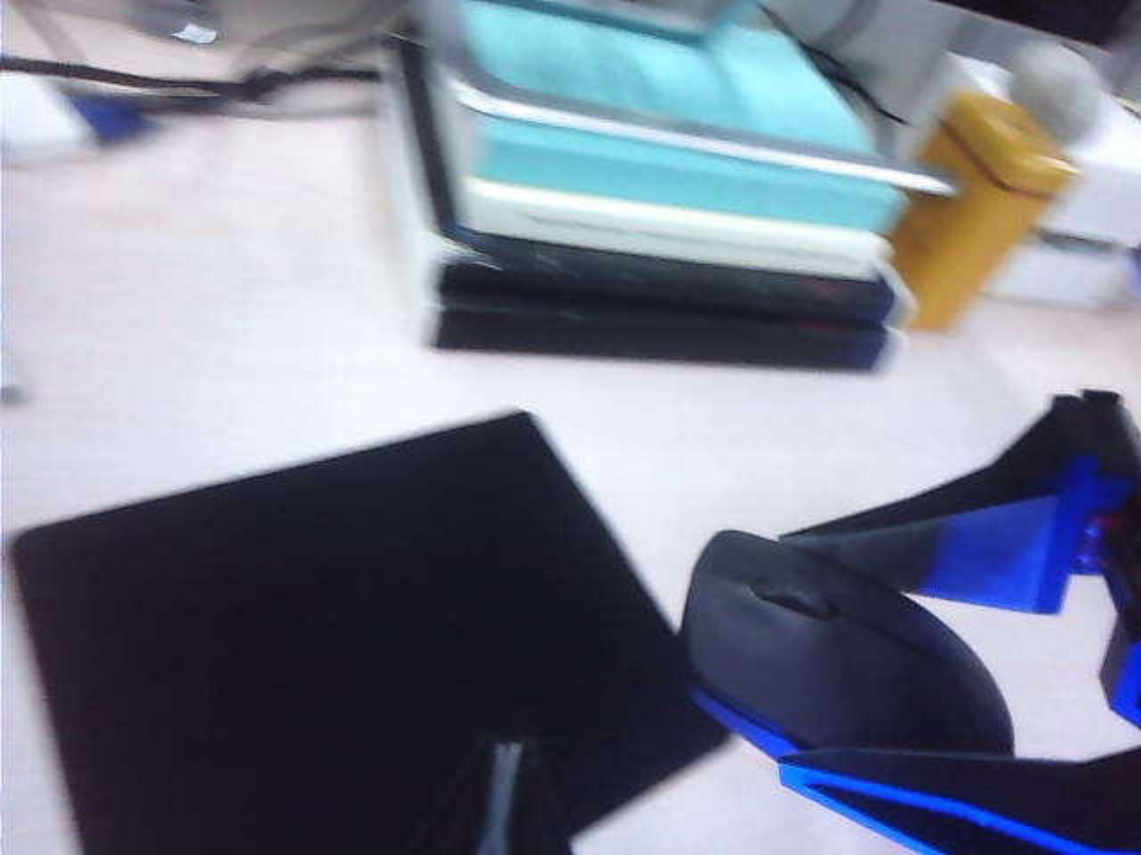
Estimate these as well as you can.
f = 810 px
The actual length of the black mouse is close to 3.4 inches.
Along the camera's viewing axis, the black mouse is 7.6 inches out.
